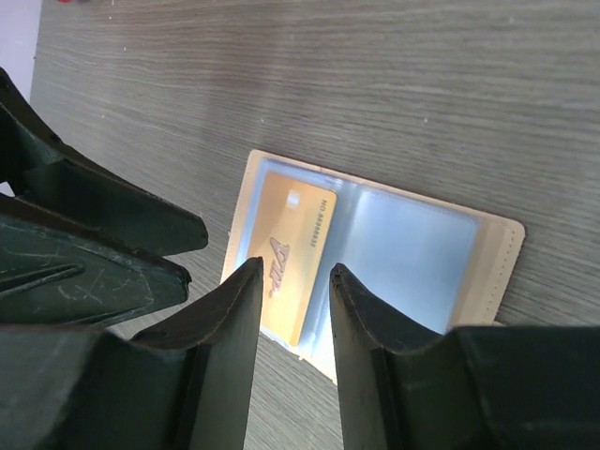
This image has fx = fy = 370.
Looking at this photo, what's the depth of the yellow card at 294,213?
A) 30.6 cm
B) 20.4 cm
B
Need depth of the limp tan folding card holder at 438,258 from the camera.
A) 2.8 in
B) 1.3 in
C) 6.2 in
C
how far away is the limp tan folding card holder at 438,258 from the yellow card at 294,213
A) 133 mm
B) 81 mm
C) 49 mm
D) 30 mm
B
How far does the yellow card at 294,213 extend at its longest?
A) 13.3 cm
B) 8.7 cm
B
